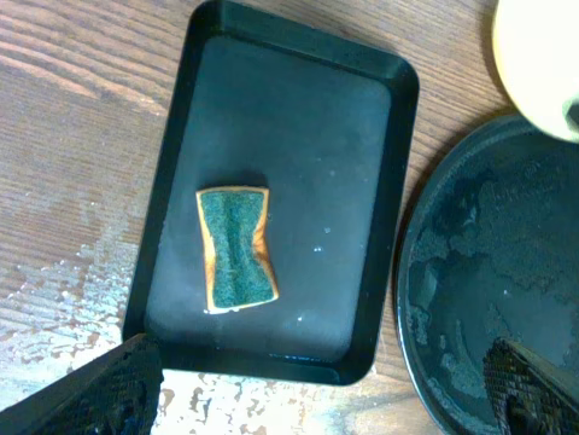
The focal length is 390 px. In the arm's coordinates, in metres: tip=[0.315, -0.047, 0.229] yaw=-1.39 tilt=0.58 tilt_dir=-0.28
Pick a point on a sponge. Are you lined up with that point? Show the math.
Sponge: pixel (241, 288)
Going straight down, the gripper lands at: (244, 278)
Error right in the image ≈ -0.001 m
Error up in the image ≈ -0.008 m
Image right, in the arm's axes = (cos(yaw), sin(yaw)) = (cos(-1.39), sin(-1.39)) = (0.180, -0.984)
Image up, in the arm's axes = (-sin(yaw), cos(yaw)) = (0.984, 0.180)
Move = error right × image right + error up × image up = -0.001 × (0.180, -0.984) + (-0.008) × (0.984, 0.180) = (-0.008, 0.000) m
Target = tip + move = (0.315, -0.047) + (-0.008, 0.000) = (0.307, -0.047) m
Length of the move = √((-0.008)² + 0.000²) = 0.008 m
Lined up (within 0.02 m)? 0.008 < 0.02, so yes
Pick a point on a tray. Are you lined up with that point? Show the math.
Tray: pixel (294, 103)
Going straight down, the gripper lands at: (244, 278)
Error right in the image ≈ 0.042 m
Error up in the image ≈ 0.146 m
Image right, in the arm's axes = (cos(yaw), sin(yaw)) = (cos(-1.39), sin(-1.39)) = (0.180, -0.984)
Image up, in the arm's axes = (-sin(yaw), cos(yaw)) = (0.984, 0.180)
Move = error right × image right + error up × image up = 0.042 × (0.180, -0.984) + 0.146 × (0.984, 0.180) = (0.151, -0.015) m
Target = tip + move = (0.315, -0.047) + (0.151, -0.015) = (0.466, -0.062) m
Length of the move = √(0.151² + (-0.015)²) = 0.152 m
Lined up (within 0.02 m)? 0.152 ≥ 0.02, so no
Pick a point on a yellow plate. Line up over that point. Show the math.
Yellow plate: pixel (571, 46)
Going straight down, the gripper lands at: (244, 278)
Error right in the image ≈ 0.324 m
Error up in the image ≈ 0.230 m
Image right, in the arm's axes = (cos(yaw), sin(yaw)) = (cos(-1.39), sin(-1.39)) = (0.180, -0.984)
Image up, in the arm's axes = (-sin(yaw), cos(yaw)) = (0.984, 0.180)
Move = error right × image right + error up × image up = 0.324 × (0.180, -0.984) + 0.230 × (0.984, 0.180) = (0.285, -0.277) m
Target = tip + move = (0.315, -0.047) + (0.285, -0.277) = (0.600, -0.324) m
Length of the move = √(0.285² + (-0.277)²) = 0.397 m
Lined up already (within 0.02 m)? 0.397 ≥ 0.02, so no
